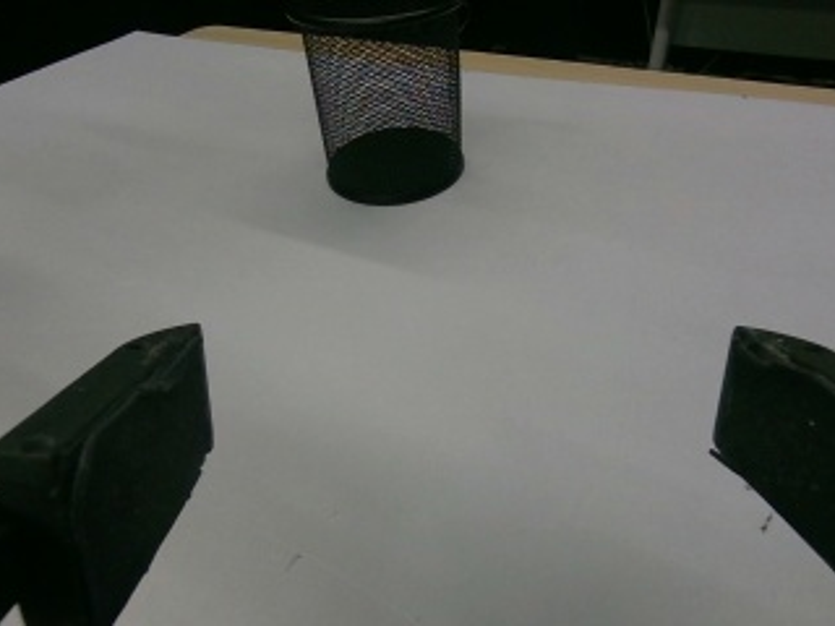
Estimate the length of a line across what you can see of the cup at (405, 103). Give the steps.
Physical span ≈ 7.5 cm
Edge pixels: (317, 103), (460, 103)
Apparent span = 460 - 317 = 143 px
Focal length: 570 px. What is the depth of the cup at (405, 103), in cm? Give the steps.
Distance = focal length × physical span / apparent span = 570 × 7.5 / 143 = 29.9 cm
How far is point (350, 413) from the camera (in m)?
0.213
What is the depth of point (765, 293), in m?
0.240
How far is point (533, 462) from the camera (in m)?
0.191
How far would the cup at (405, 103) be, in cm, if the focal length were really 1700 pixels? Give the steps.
Distance = focal length × physical span / apparent span = 1700 × 7.5 / 143 = 89.2 cm
